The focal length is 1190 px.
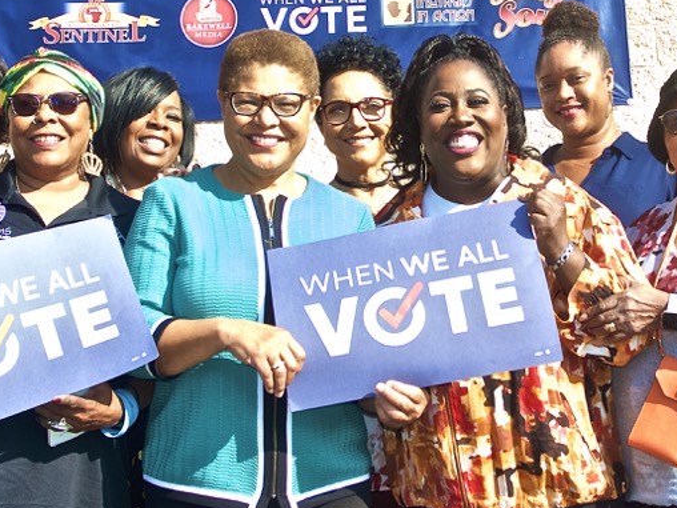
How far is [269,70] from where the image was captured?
254 centimetres

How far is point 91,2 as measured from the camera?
614cm

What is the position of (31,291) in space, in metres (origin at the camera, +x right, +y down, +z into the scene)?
(-0.64, 0.07, 2.56)

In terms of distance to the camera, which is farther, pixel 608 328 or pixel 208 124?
pixel 208 124

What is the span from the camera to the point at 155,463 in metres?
2.46

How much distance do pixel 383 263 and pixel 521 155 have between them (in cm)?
52

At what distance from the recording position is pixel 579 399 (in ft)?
7.91

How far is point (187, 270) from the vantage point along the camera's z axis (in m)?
2.50

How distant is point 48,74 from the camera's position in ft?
9.19

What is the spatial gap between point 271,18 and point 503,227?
3885 millimetres

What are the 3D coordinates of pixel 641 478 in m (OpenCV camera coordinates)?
(0.63, 0.46, 2.45)

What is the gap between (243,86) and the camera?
2534mm

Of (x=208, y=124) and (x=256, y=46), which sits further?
(x=208, y=124)

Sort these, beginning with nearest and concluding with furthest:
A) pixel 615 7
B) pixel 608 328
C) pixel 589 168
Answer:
pixel 608 328 → pixel 589 168 → pixel 615 7

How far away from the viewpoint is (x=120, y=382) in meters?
2.65

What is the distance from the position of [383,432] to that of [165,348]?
19.7 inches

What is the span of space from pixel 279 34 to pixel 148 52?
3.67m

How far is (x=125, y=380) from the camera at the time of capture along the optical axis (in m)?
2.65

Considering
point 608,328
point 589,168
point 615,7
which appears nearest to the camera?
point 608,328

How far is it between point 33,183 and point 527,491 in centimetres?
135

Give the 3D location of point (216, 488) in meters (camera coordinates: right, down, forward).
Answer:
(-0.23, 0.45, 2.37)

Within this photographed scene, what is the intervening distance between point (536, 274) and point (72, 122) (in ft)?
3.76

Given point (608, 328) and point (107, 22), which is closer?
point (608, 328)
